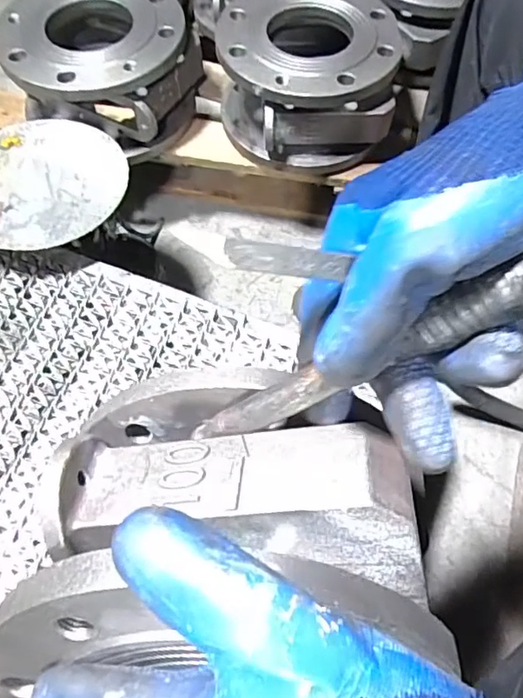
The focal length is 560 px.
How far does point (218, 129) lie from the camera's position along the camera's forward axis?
0.727 metres

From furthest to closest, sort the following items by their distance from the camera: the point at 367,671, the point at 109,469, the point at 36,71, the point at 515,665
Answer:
the point at 36,71
the point at 515,665
the point at 109,469
the point at 367,671

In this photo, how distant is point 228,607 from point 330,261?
0.392 ft

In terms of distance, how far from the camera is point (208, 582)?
0.173 meters

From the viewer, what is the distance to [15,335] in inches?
20.15

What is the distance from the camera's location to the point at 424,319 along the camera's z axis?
0.195m

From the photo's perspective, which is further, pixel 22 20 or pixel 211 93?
pixel 211 93

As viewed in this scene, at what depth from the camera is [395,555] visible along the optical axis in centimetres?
23.5

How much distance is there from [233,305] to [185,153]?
20.7cm

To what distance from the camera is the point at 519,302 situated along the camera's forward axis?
17.9 cm

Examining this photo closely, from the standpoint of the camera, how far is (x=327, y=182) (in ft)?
2.315

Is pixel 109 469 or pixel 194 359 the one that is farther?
pixel 194 359

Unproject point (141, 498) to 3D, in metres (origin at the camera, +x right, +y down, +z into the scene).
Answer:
(-0.051, 0.063, 0.239)

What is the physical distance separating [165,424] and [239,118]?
0.538 metres

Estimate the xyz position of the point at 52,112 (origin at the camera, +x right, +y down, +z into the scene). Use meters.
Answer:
(-0.259, -0.293, 0.691)

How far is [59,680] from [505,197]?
23.3 centimetres

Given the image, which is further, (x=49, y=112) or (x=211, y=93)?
(x=211, y=93)

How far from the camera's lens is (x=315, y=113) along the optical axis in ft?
2.047

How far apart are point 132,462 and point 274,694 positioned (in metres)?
0.123

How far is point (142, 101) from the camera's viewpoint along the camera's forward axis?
2.053 feet

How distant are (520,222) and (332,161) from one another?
0.554 m

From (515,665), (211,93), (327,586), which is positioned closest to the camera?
(327,586)

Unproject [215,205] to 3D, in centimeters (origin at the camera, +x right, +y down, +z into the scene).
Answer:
(-6.9, -21.4, 83.1)
